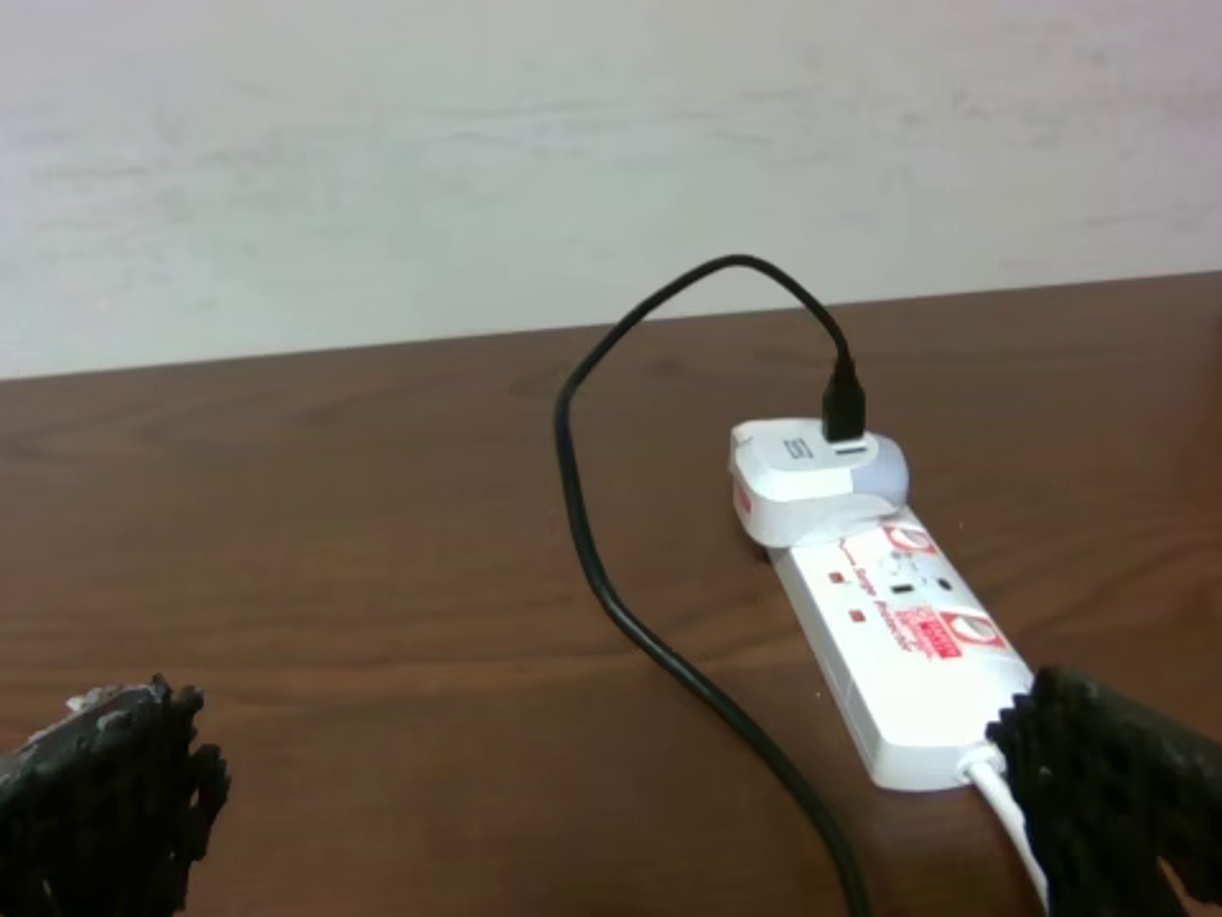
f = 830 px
width across the white adapter at (813, 485) = 5.1 centimetres
the white adapter at (813, 485) z distance from camera = 33.5 centimetres
the white adapter at (813, 485) estimated length = 7.1 centimetres
